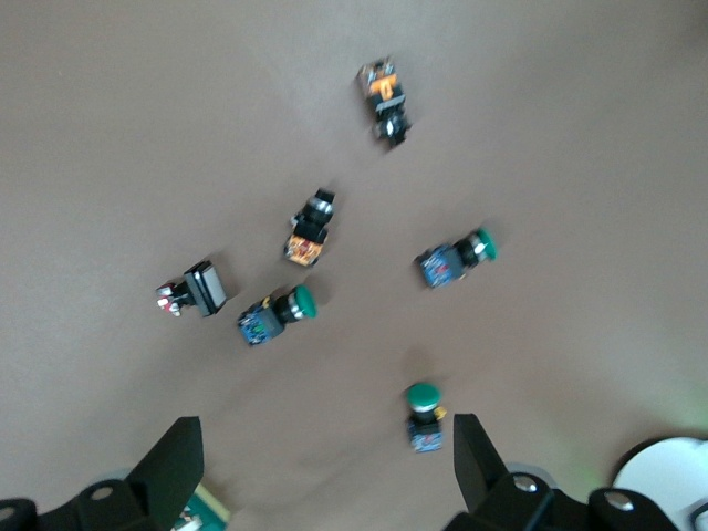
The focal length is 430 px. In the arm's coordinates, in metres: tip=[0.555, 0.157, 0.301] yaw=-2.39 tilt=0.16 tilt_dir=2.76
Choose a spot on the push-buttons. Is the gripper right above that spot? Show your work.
Push-buttons: pixel (278, 315)
Where the gripper would land: (323, 249)
Offset right in the picture ≈ -0.049 m
Offset up in the picture ≈ -0.064 m
Picture right, in the arm's axes = (cos(yaw), sin(yaw)) = (cos(-2.39), sin(-2.39)) = (-0.731, -0.683)
Picture up, in the arm's axes = (-sin(yaw), cos(yaw)) = (0.683, -0.731)
Move = offset right × picture right + offset up × picture up = -0.049 × (-0.731, -0.683) + (-0.064) × (0.683, -0.731) = (-0.008, 0.080) m
Goal = tip + move = (0.555, 0.157) + (-0.008, 0.080) = (0.547, 0.237) m
Distance to move = √((-0.008)² + 0.080²) = 0.080 m
Lined up (within 0.02 m)? 0.080 ≥ 0.02, so no
